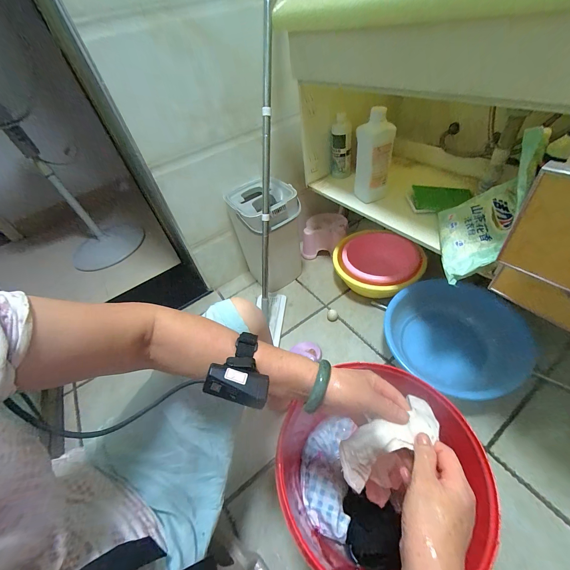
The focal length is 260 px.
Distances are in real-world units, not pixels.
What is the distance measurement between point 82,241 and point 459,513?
1.902 m

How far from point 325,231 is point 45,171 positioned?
1.300 meters

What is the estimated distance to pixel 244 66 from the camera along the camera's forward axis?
690 mm

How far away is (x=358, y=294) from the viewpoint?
3.369 feet

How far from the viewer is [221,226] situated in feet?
3.179

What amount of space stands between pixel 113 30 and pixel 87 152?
2.144ft

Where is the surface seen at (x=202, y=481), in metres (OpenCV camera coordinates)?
(-0.134, 0.319, 0.425)

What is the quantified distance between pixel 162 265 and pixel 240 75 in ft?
3.870

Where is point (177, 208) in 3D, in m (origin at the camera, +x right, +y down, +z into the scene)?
(-0.361, -0.256, 0.880)

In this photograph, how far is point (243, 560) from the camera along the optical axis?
1.745ft

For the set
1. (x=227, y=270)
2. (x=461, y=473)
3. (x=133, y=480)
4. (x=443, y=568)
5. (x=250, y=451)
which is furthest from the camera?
(x=227, y=270)

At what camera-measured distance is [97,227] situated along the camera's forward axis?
144.1cm

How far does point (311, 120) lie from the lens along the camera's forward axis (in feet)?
2.603

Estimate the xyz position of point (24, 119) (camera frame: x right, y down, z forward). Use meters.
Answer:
(-0.966, -0.614, 0.970)

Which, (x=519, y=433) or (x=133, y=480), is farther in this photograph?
(x=519, y=433)

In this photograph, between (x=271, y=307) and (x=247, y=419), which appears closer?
(x=247, y=419)

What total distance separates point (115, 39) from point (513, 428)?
4.578 ft

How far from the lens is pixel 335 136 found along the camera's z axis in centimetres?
84.5

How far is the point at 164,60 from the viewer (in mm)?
676

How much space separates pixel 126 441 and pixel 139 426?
0.024 metres

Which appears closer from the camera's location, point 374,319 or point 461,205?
point 461,205

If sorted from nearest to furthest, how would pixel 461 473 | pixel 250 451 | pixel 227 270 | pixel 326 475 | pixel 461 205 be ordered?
pixel 461 473 < pixel 326 475 < pixel 461 205 < pixel 250 451 < pixel 227 270

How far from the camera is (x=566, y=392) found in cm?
71.0
